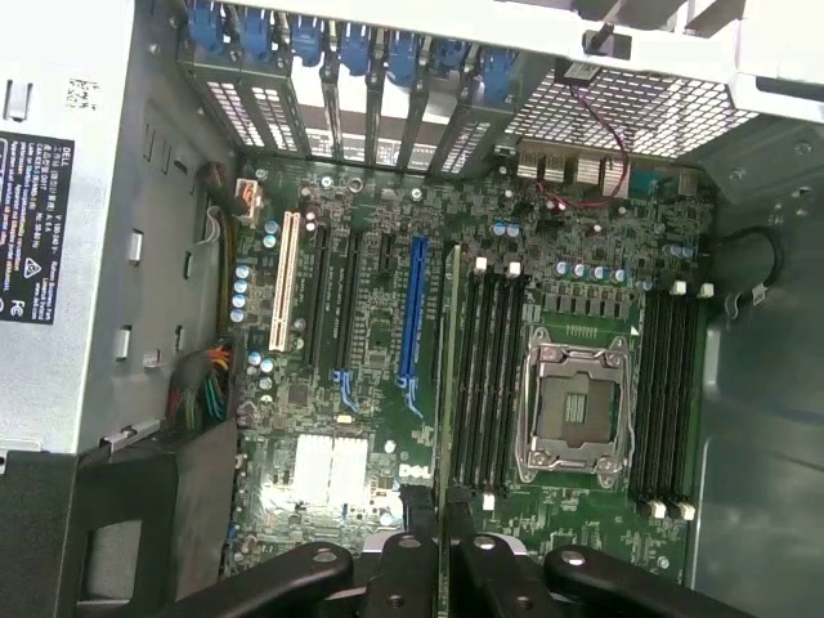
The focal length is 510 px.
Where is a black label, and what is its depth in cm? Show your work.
Position in the image: (32, 225)
Edges: (37, 137), (37, 323)
Apparent span = 323 − 137 = 186 px
Physical span ≈ 6.5 cm
Distance = focal length × physical span / apparent span = 510 × 6.5 / 186 = 17.8 cm
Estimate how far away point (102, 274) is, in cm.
17.9
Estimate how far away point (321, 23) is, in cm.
20.6
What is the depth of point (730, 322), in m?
0.336
